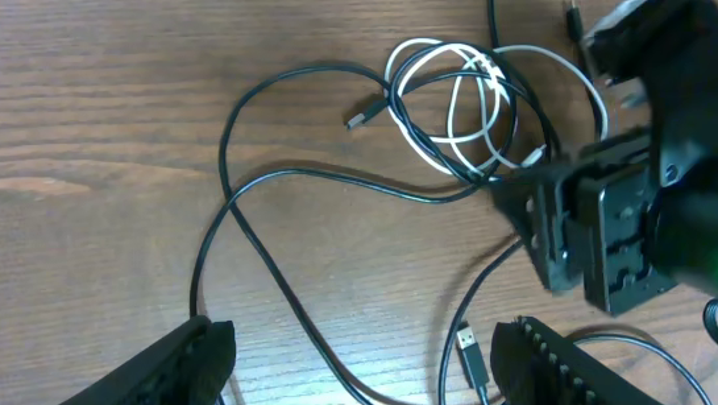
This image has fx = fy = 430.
**Find the distance between the USB plug seen at column 474, row 351 and point column 714, row 404. Report lengths in cm. Leave out the unit.**
19

**Find the distance between point column 694, row 15 and point column 401, row 81. Report lengths in cm. Leave out the unit.**
19

**Find the distance between point column 557, row 81 and point column 623, row 366. Report lengths in cm. Leave out the unit.**
22

